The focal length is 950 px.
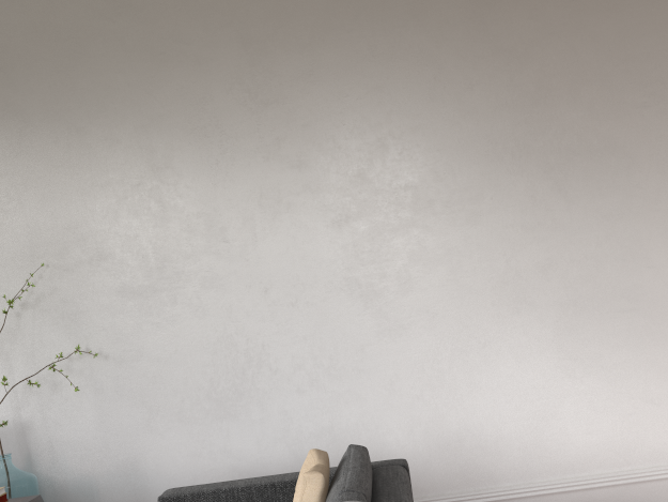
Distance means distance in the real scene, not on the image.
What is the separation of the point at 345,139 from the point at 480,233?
1.00 meters

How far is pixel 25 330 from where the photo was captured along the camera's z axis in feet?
19.1

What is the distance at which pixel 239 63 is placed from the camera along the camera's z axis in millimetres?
5850

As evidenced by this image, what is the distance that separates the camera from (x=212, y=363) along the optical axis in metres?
5.77

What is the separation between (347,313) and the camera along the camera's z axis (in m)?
5.75

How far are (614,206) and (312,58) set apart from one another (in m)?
2.05

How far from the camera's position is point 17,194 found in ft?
19.3

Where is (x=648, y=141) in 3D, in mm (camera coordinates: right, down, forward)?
(1920, -666, 5720)

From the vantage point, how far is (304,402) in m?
5.73

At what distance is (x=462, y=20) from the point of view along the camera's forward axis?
5.80 metres

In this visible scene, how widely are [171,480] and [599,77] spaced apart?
3.57 metres

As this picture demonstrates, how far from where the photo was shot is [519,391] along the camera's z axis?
568 cm

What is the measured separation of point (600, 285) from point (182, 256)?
2.55 meters

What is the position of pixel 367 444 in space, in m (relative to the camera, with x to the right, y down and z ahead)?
(0.20, 1.17, 5.71)

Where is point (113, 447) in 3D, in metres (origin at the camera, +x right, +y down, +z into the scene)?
(-1.33, 1.19, 5.77)

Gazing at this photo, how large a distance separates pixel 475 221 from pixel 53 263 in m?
2.57

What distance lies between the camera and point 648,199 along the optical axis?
18.7 feet

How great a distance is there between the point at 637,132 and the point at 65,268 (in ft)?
11.8
